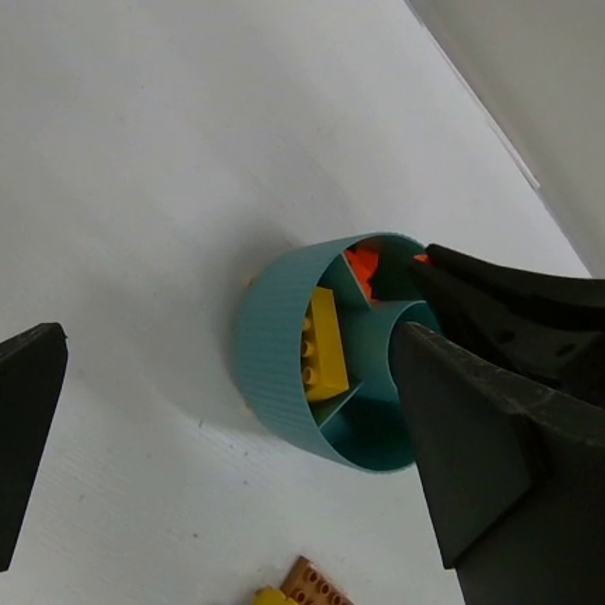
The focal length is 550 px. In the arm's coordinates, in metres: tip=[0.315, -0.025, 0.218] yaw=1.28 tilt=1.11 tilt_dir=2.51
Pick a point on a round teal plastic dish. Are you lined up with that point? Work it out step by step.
Round teal plastic dish: pixel (353, 429)
Going straight down, the gripper lands at: (45, 338)
Offset right in the picture ≈ 0.209 m
Offset up in the picture ≈ -0.068 m
Picture right, in the arm's axes = (cos(yaw), sin(yaw)) = (cos(1.28), sin(1.28)) = (0.287, 0.958)
Picture up, in the arm's axes = (-sin(yaw), cos(yaw)) = (-0.958, 0.287)
Move = offset right × picture right + offset up × picture up = 0.209 × (0.287, 0.958) + (-0.068) × (-0.958, 0.287) = (0.125, 0.181) m
New position = tip + move = (0.315, -0.025) + (0.125, 0.181) = (0.440, 0.156) m
Length of the move = √(0.125² + 0.181²) = 0.220 m
Lined up (within 0.02 m)? 0.220 ≥ 0.02, so no
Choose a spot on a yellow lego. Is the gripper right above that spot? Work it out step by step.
Yellow lego: pixel (325, 380)
Going straight down, the gripper lands at: (45, 338)
Offset right in the picture ≈ 0.125 m
Offset up in the picture ≈ -0.024 m
Picture right, in the arm's axes = (cos(yaw), sin(yaw)) = (cos(1.28), sin(1.28)) = (0.287, 0.958)
Picture up, in the arm's axes = (-sin(yaw), cos(yaw)) = (-0.958, 0.287)
Move = offset right × picture right + offset up × picture up = 0.125 × (0.287, 0.958) + (-0.024) × (-0.958, 0.287) = (0.059, 0.113) m
New position = tip + move = (0.315, -0.025) + (0.059, 0.113) = (0.374, 0.088) m
Length of the move = √(0.059² + 0.113²) = 0.127 m
Lined up (within 0.02 m)? 0.127 ≥ 0.02, so no
